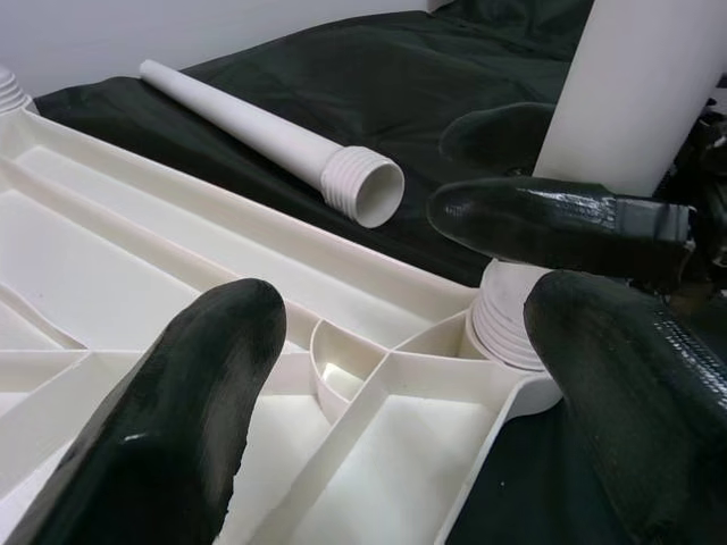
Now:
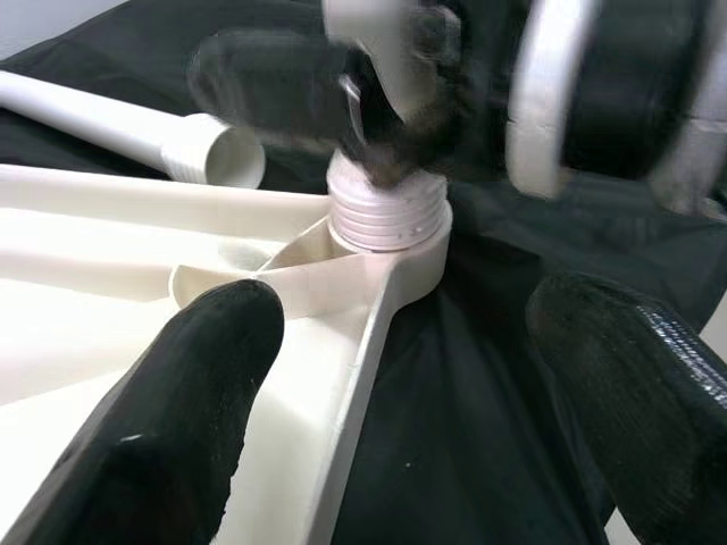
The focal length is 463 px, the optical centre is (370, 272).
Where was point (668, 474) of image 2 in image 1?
on the gripper
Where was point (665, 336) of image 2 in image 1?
on the gripper
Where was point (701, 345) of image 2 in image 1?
on the gripper
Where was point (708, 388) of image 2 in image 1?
on the gripper
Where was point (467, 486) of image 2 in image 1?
out of view
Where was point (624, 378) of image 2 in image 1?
on the gripper
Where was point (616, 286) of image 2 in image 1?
on the gripper
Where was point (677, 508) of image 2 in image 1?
on the gripper
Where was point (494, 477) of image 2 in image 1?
out of view
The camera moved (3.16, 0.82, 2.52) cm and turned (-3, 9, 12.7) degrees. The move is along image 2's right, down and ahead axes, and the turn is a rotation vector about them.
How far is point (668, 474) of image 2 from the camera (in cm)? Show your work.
Match in image 1: it moves with the camera, so can't triangulate
Depth by eye ≈ 6.1 cm
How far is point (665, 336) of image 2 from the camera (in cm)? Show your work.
Match in image 1: it moves with the camera, so can't triangulate
Depth by eye ≈ 6.6 cm
